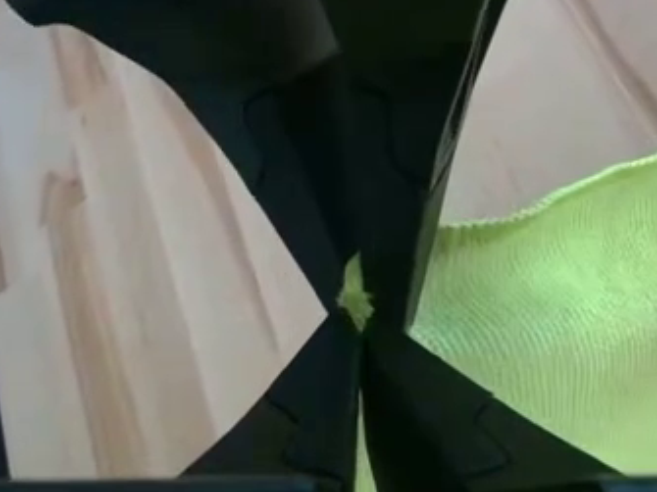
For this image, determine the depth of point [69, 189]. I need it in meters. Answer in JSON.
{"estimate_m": 0.377}
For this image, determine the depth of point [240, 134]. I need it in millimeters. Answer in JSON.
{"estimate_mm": 99}
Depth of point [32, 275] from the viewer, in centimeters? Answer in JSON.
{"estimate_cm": 37.7}
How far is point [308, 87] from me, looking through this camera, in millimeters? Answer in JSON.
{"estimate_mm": 100}
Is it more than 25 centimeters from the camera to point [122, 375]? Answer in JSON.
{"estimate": true}
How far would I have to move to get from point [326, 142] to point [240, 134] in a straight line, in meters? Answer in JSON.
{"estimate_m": 0.014}
